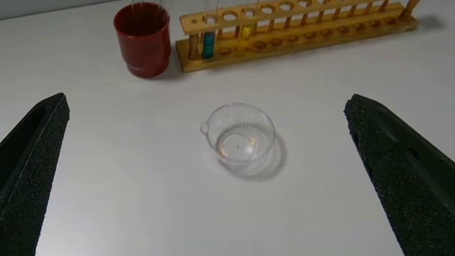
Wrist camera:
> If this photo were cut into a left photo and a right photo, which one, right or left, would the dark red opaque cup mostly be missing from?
Right
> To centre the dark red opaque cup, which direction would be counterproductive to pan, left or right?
Right
